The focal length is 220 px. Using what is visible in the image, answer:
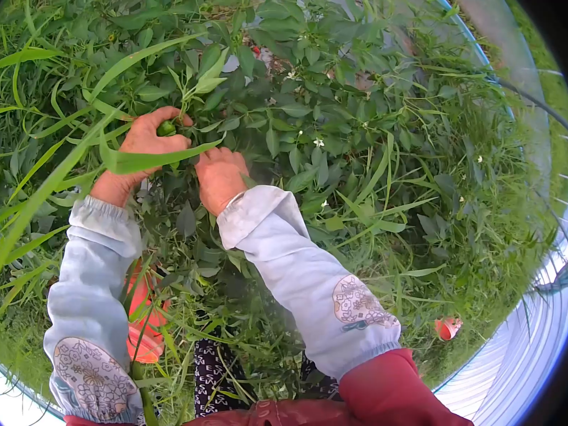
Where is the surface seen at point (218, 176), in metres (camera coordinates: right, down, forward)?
(-0.088, -0.050, 0.283)

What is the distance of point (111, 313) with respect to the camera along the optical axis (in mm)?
145

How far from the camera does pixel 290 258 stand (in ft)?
0.841

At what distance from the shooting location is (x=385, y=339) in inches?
7.37

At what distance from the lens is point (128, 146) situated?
195 mm

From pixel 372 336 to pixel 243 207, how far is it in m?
0.211

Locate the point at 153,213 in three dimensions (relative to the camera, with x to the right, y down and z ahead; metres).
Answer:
(-0.239, 0.001, 0.351)

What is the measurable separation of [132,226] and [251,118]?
23.6 cm

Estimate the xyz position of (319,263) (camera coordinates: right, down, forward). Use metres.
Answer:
(0.044, 0.060, 0.254)

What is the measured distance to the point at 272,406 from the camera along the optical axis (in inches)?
7.71

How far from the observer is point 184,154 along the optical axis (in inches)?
5.49

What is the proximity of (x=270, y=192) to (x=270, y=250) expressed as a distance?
0.257ft

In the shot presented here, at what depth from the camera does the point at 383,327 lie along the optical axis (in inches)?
7.52

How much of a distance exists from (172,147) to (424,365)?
10.108ft

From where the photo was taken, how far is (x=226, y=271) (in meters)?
0.477

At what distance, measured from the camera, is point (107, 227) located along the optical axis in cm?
16.5

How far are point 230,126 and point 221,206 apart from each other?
0.408 ft
